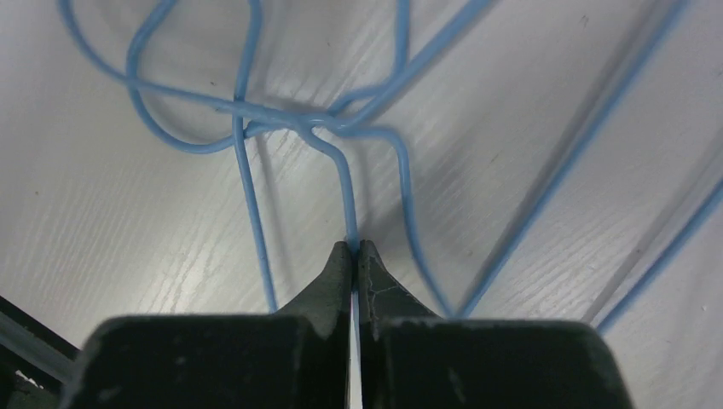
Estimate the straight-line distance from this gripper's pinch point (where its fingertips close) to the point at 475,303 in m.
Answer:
0.054

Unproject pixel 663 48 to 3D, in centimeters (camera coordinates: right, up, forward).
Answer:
(9.2, 4.8, 11.1)

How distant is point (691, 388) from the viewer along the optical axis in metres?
0.148

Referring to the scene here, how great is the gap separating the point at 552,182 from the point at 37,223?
0.229m

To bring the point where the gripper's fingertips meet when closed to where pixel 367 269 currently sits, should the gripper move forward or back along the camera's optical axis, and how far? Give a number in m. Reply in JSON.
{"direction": "back", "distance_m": 0.040}

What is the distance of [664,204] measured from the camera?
0.126 meters

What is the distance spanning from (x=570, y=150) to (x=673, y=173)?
34 millimetres

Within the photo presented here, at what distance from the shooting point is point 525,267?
5.60 inches

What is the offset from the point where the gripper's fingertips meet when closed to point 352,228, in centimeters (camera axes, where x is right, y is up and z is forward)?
(-0.1, 0.8, -0.3)

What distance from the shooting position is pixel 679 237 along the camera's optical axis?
5.08 inches

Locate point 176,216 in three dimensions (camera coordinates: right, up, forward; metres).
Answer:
(-0.081, -0.005, 0.161)

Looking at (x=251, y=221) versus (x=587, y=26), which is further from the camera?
(x=251, y=221)

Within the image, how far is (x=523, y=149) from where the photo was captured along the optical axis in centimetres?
12.8

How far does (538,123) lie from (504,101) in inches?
0.55

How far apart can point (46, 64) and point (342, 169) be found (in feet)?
0.415

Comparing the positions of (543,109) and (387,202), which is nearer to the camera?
(543,109)

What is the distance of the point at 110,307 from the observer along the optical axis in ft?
0.615

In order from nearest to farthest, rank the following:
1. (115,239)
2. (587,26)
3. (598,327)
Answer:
(587,26) → (598,327) → (115,239)

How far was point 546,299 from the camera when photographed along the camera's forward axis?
0.477 feet

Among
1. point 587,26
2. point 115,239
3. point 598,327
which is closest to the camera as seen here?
point 587,26

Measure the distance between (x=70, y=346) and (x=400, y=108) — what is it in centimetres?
22.3

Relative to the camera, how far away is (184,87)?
0.140 metres

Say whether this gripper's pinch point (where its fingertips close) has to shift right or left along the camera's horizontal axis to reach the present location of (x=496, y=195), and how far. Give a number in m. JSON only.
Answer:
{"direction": "right", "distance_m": 0.052}

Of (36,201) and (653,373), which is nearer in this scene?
(653,373)

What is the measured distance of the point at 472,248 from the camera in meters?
0.143

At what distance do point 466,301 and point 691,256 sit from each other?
8.0 centimetres

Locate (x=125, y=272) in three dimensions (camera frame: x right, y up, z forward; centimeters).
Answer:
(-11.3, -3.2, 17.7)
